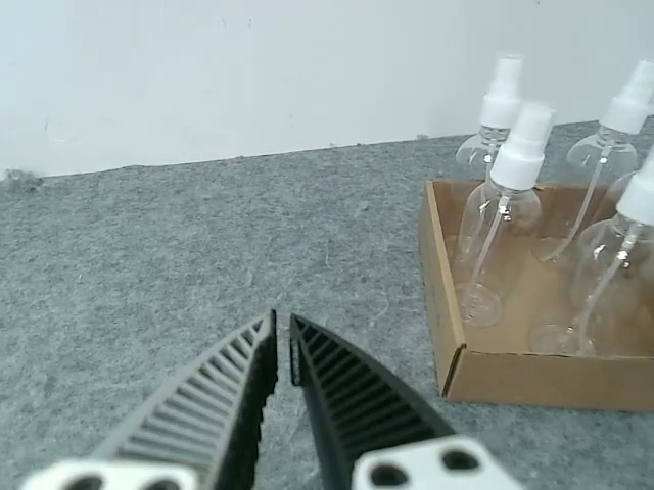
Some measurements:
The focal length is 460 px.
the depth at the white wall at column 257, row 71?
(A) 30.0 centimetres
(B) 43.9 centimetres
(B)
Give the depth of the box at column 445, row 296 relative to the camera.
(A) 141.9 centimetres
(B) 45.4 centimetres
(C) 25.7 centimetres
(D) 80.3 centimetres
(C)
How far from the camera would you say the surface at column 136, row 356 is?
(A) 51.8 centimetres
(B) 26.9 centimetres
(B)
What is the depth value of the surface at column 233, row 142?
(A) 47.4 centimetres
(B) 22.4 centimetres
(A)
